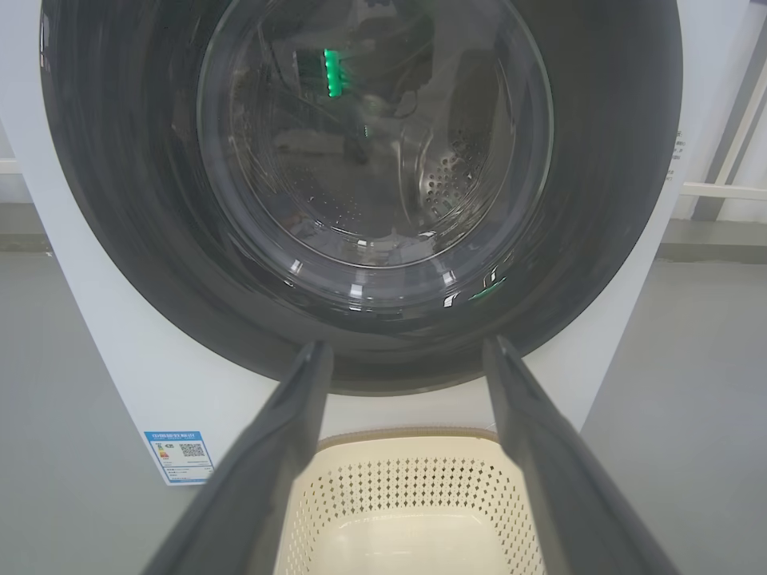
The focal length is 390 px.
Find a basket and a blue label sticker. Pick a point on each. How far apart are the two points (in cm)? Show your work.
Basket: at (409, 504), depth ≈ 55.2 cm
Blue label sticker: at (179, 446), depth ≈ 49.2 cm
Gap in the image plane ≈ 31.2 cm
Depth gap = 55.2 - 49.2 = 6.0 cm
Straight-line distance = sqrt(gap in the image plane^2 + depth gap^2) = sqrt(31.2^2 + 6.0^2) = 31.8 cm
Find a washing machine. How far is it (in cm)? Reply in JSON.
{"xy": [509, 122], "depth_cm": 34.0}
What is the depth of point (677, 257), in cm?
139.2
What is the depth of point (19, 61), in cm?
26.2
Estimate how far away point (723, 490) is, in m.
0.610
